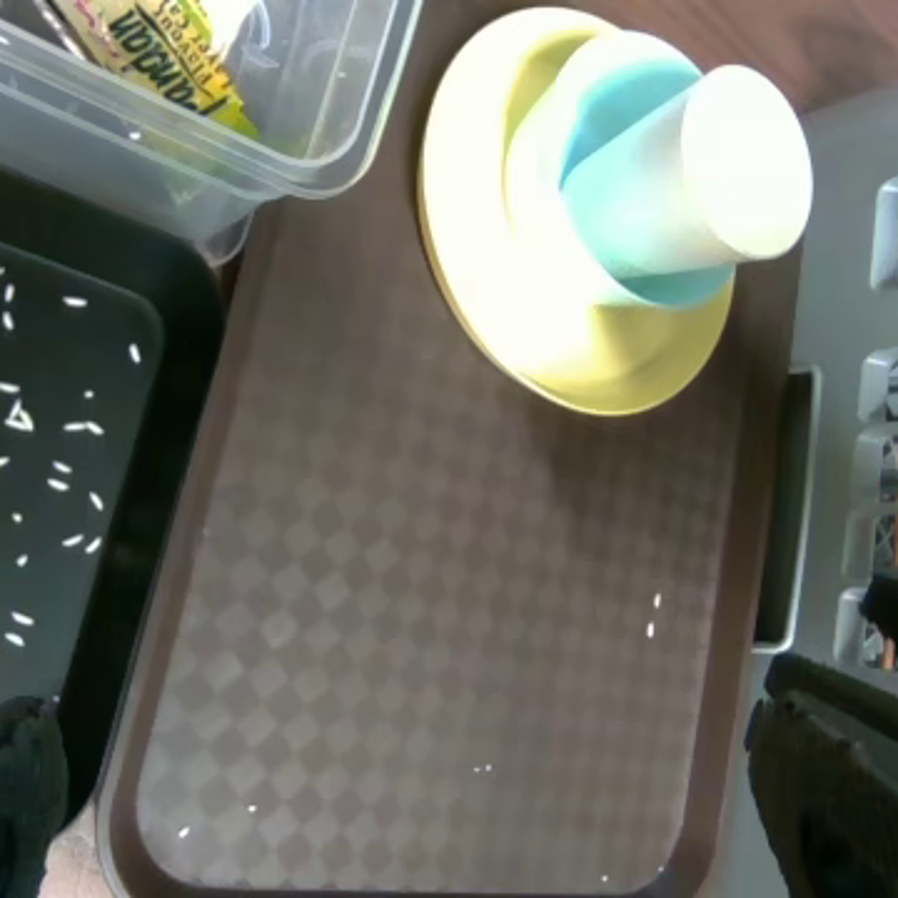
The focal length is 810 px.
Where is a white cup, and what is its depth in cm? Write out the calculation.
Position in the image: (687, 198)
Opposite edges: (602, 260), (800, 126)
Size in the image = sqrt((800 - 602)^2 + (260 - 126)^2) = 239 px
Physical size: about 9.2 cm
Depth = focal length * physical size / size in the image = 810 * 9.2 / 239 = 31.2 cm
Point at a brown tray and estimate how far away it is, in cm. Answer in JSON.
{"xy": [415, 722], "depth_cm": 32.9}
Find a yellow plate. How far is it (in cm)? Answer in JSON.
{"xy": [604, 357], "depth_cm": 38.3}
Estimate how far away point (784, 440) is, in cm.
43.0
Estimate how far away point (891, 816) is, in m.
0.068
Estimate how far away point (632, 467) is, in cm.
39.5
